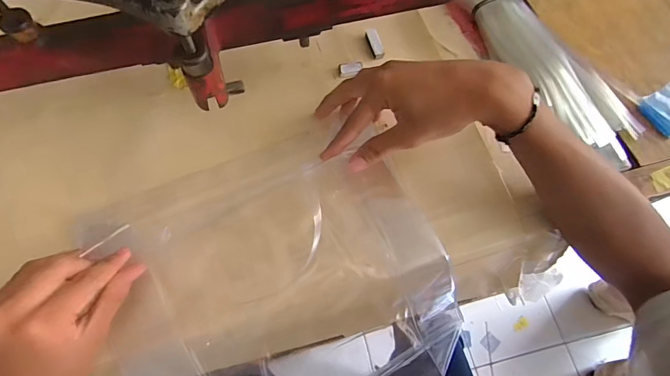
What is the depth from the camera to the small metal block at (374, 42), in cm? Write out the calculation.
Edge pixels: (369, 29), (380, 59)
Actual size across the line of sight ≈ 3.5 cm
Size in the image = sqrt((380 - 369)^2 + (59 - 29)^2) = 32 px
Focal length ≈ 380 px
Distance = focal length * actual size / size in the image = 380 * 3.5 / 32 = 41.6 cm
